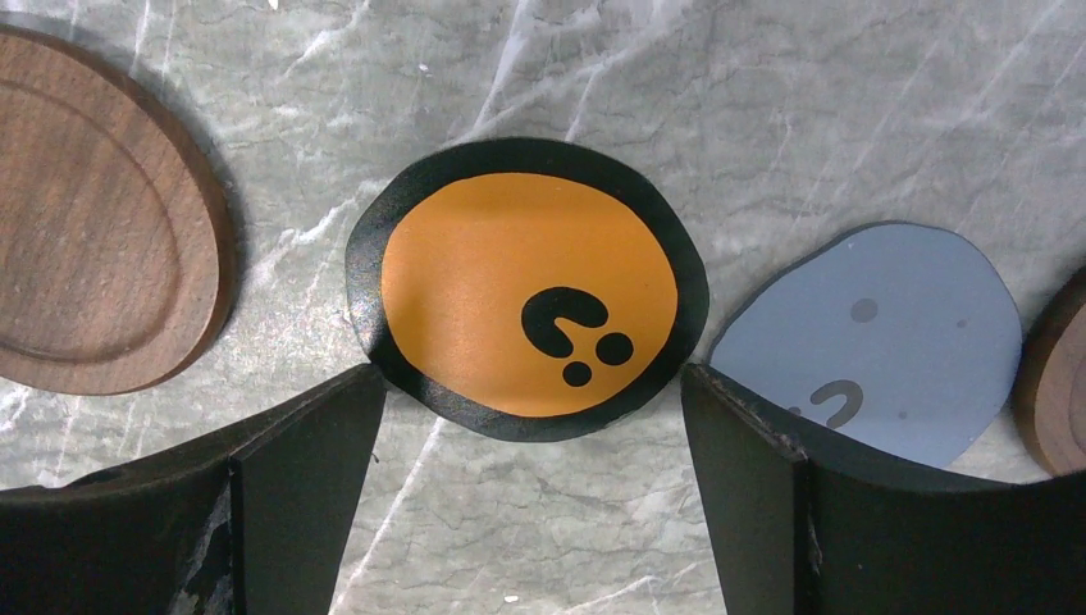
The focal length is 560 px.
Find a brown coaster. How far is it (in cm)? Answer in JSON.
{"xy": [1050, 391], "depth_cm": 14.7}
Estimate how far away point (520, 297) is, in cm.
14.2
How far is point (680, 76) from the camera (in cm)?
12.5
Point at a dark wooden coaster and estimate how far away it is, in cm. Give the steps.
Pixel: (114, 221)
Edge pixels: (117, 72), (117, 392)
Size in the image = 392 − 72 = 320 px
Actual size ≈ 8.2 cm
Distance from the camera = focal length × actual size ÷ size in the image = 560 × 8.2 ÷ 320 = 14.3 cm
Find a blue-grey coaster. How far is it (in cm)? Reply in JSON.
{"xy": [872, 340], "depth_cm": 14.7}
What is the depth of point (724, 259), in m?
0.141
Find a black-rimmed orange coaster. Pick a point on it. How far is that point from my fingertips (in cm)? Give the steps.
Where the fingertips would meet: at (531, 375), depth ≈ 14.9 cm
Black-rimmed orange coaster: at (529, 288), depth ≈ 14.1 cm
Forward = object depth − fingertip depth = 14.1 − 14.9 = -0.8 cm
Right of the fingertips ≈ 0.0 cm
Down from the fingertips ≈ -2.3 cm
Distance = √(forward² + right² + down²) = √((-0.8)² + 0.0² + (-2.3)²) = 2.4 cm
